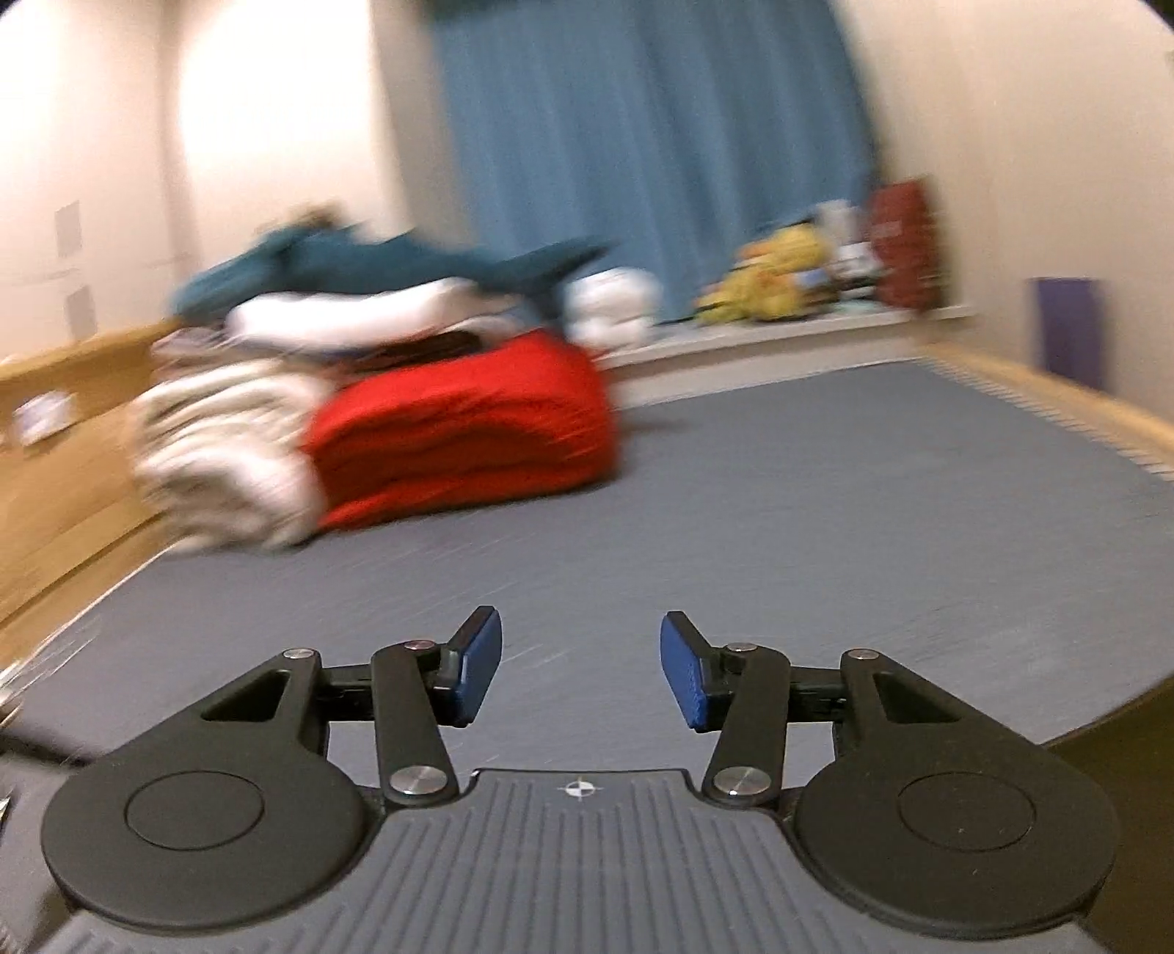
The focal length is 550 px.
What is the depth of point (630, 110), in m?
1.736
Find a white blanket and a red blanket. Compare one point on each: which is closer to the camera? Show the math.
White blanket: at (299, 323), depth ≈ 99.6 cm
Red blanket: at (515, 422), depth ≈ 88.3 cm
Depths: 88.3 < 99.6
Closer to the camera: red blanket
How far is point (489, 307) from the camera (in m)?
1.058
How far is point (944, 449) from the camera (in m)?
0.725
